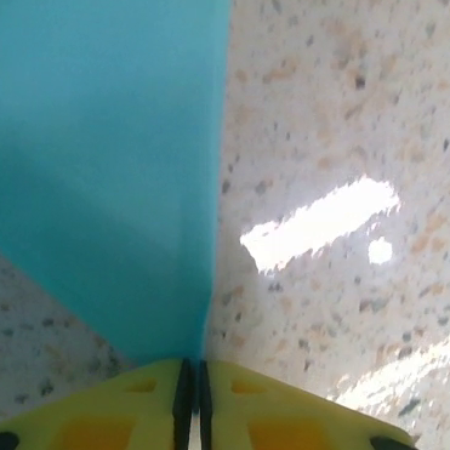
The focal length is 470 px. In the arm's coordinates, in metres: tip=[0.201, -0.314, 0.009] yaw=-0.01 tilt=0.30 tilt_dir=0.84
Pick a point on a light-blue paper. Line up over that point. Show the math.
Light-blue paper: at (32, 66)
Where the gripper would land: (192, 383)
Gap right in the picture ≈ -0.026 m
Gap up in the picture ≈ 0.060 m
Picture right, in the arm's axes = (cos(yaw), sin(yaw)) = (cos(-0.01), sin(-0.01)) = (1.000, -0.010)
Picture up, in the arm's axes = (-sin(yaw), cos(yaw)) = (0.010, 1.000)
Move = gap right × picture right + gap up × picture up = -0.026 × (1.000, -0.010) + 0.060 × (0.010, 1.000) = (-0.025, 0.060) m
Target = tip + move = (0.201, -0.314) + (-0.025, 0.060) = (0.176, -0.254) m
Distance to move = √((-0.025)² + 0.060²) = 0.065 m
Lined up to begin with (within 0.02 m)? 0.065 ≥ 0.02, so no
